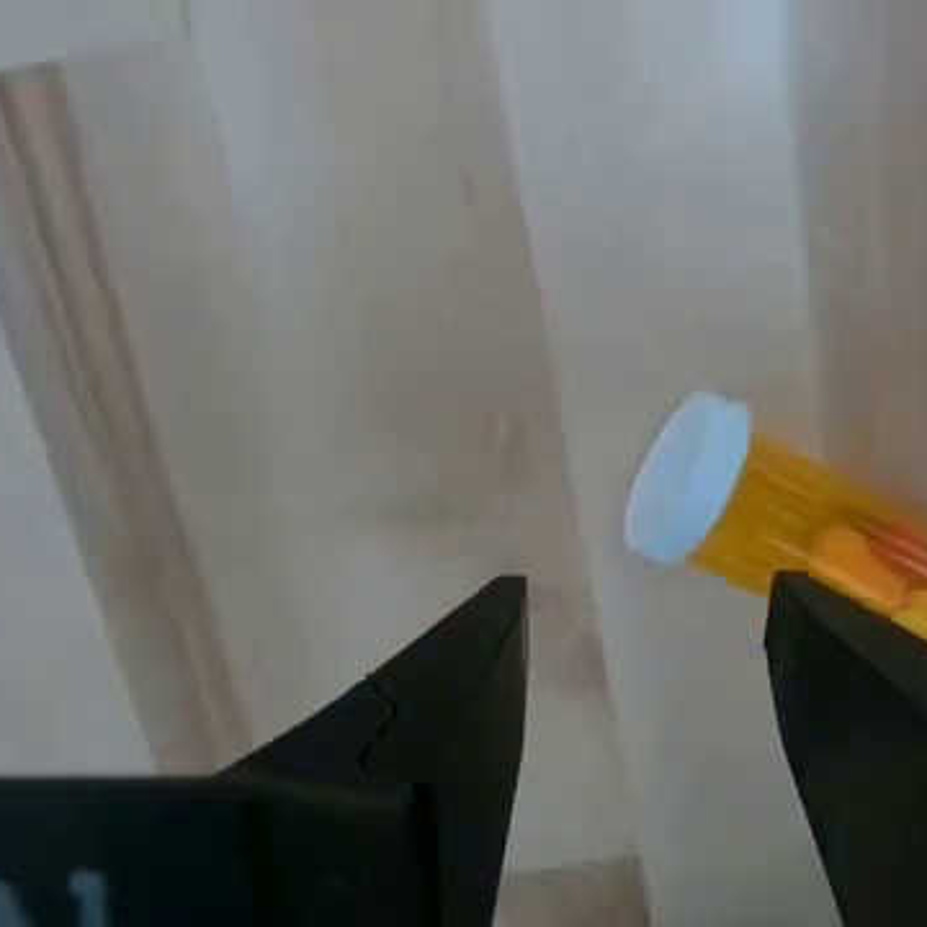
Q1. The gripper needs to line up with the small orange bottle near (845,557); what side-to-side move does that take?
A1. Compared with the fingertips, the small orange bottle near (845,557) sits off to the side by 0.036 m to the right.

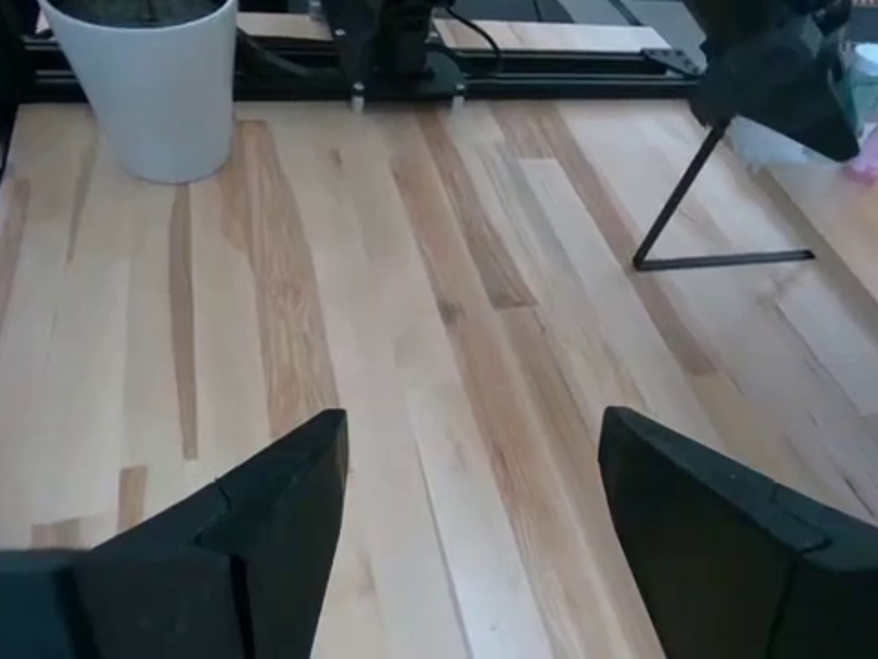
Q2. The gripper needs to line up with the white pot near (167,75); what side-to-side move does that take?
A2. Compared with the fingertips, the white pot near (167,75) sits off to the side by 0.188 m to the left.

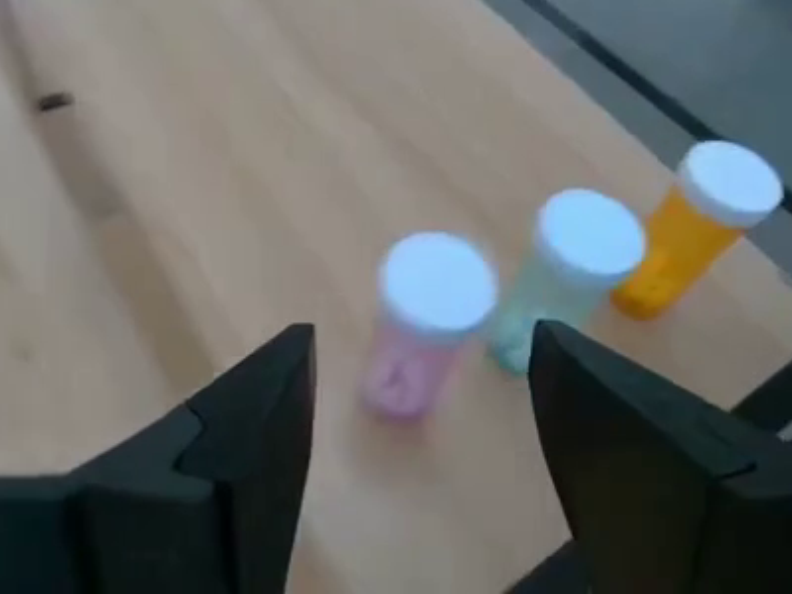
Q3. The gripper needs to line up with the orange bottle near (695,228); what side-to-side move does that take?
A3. Compared with the fingertips, the orange bottle near (695,228) sits off to the side by 0.084 m to the right.

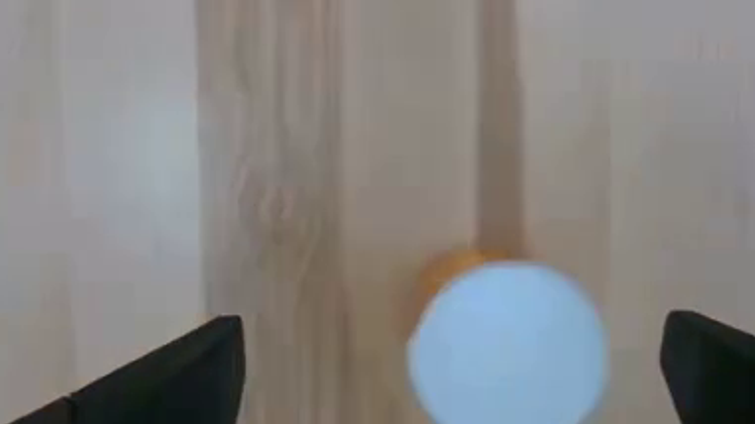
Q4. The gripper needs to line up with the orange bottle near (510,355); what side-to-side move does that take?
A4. Compared with the fingertips, the orange bottle near (510,355) sits off to the side by 0.016 m to the right.

